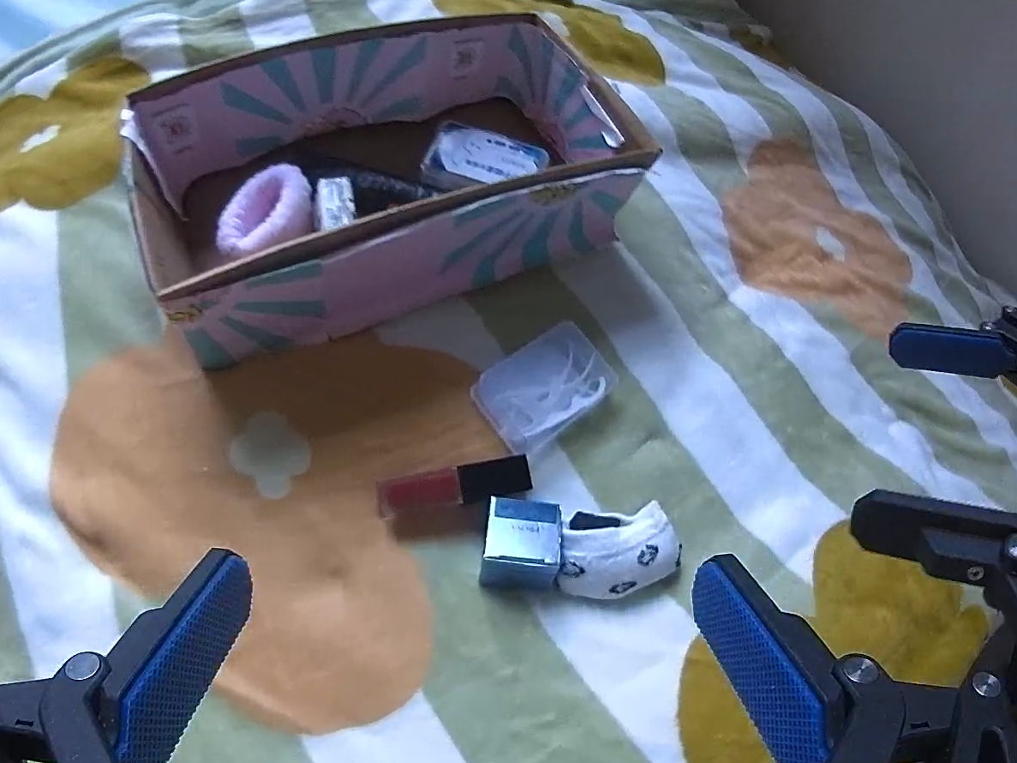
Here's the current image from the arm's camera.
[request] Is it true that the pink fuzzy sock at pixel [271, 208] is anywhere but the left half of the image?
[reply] No
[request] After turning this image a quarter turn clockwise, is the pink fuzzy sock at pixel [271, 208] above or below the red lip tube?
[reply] Above
